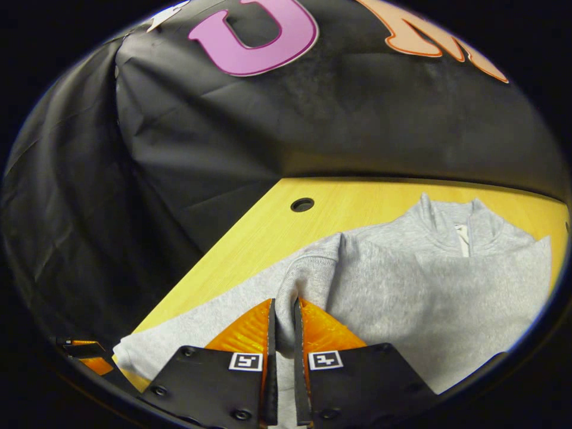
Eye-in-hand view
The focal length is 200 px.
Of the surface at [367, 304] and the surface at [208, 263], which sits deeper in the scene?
the surface at [208, 263]
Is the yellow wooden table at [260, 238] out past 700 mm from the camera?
no
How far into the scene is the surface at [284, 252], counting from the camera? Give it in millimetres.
313 mm
